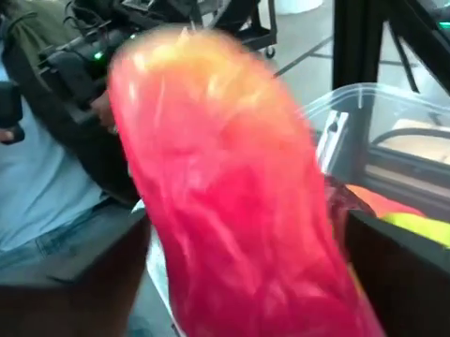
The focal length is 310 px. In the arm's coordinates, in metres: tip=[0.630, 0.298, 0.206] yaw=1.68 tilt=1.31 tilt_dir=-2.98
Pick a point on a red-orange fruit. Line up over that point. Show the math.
Red-orange fruit: at (229, 178)
Going straight down, the gripper lands at: (249, 221)
Offset right in the image: about -0.004 m
Offset up in the image: about -0.005 m, ignoring height (the point only appears above the landing spot because of the viewpoint)
Image right, in the arm's axes = (cos(yaw), sin(yaw)) = (cos(1.68), sin(1.68)) = (-0.109, 0.994)
Image up, in the arm's axes = (-sin(yaw), cos(yaw)) = (-0.994, -0.109)
Move = offset right * image right + offset up * image up = -0.004 * (-0.109, 0.994) + (-0.005) * (-0.994, -0.109) = (0.005, -0.003) m
Goal = tip + move = (0.630, 0.298) + (0.005, -0.003) = (0.635, 0.295) m
Distance to move = sqrt(0.005^2 + (-0.003)^2) = 0.006 m
Lined up to begin with (within 0.02 m)? 0.006 < 0.02, so yes
